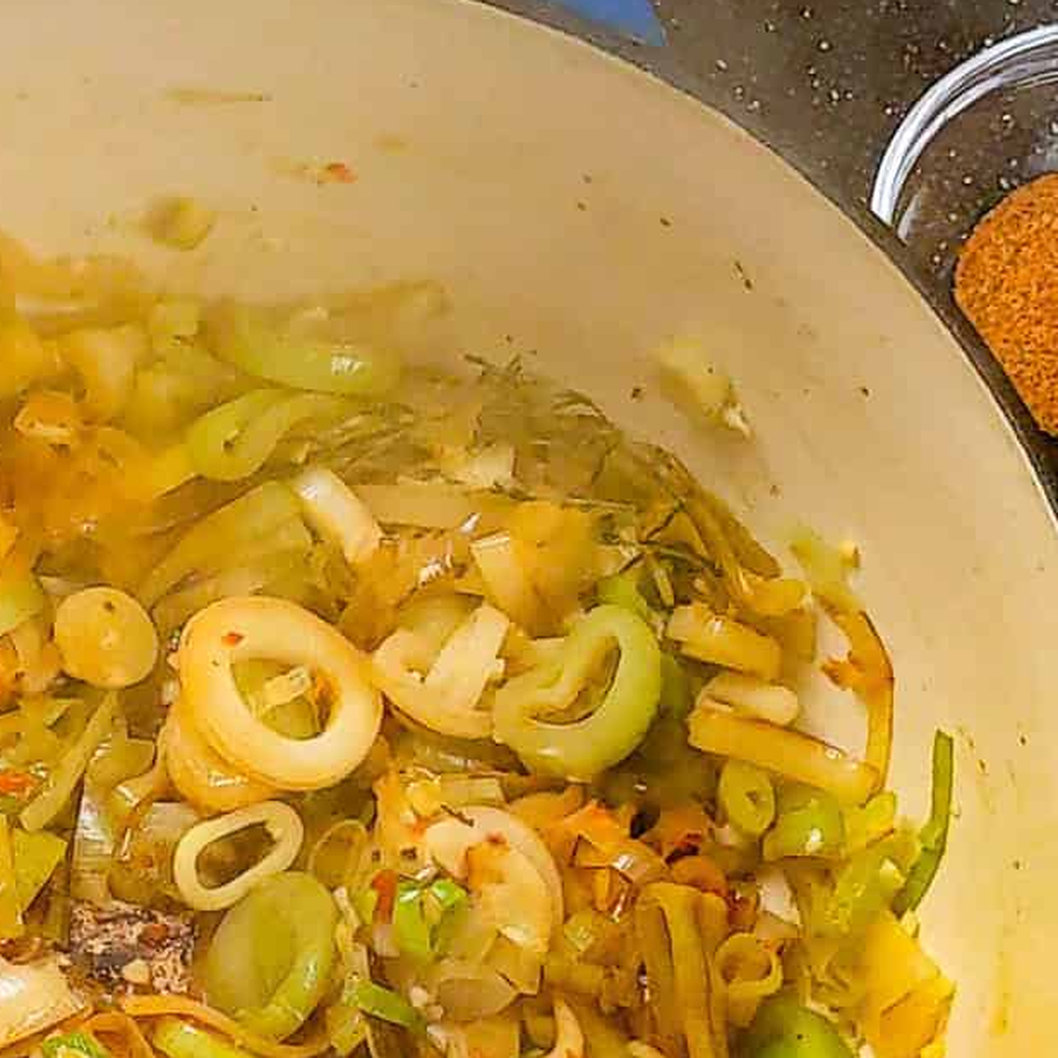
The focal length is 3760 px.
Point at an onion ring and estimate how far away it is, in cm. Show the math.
Pixel: (283, 647)
Opposite edges: (194, 616), (360, 763)
Size in pixels = √((360 - 194)² + (763 - 616)²) = 222 px
Actual size ≈ 3.2 cm
Distance = focal length · actual size / size in pixels = 3760 · 3.2 / 222 = 54.2 cm
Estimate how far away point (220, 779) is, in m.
0.547
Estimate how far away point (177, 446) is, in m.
0.569
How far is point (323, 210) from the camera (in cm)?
56.6
